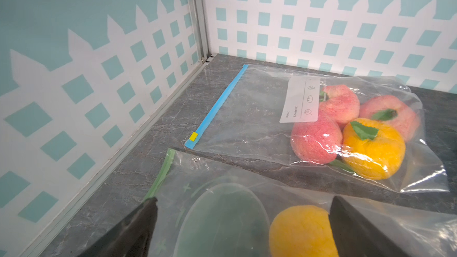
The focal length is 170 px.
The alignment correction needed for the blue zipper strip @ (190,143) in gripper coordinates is 85 mm left and 84 mm down.
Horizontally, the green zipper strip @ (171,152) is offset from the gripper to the left.
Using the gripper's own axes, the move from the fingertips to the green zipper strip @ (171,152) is 110 mm left, 85 mm down and 147 mm forward.
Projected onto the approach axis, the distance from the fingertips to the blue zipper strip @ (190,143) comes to 165 mm.
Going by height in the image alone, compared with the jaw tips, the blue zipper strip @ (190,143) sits higher.
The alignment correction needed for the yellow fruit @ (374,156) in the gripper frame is 153 mm right and 49 mm down.
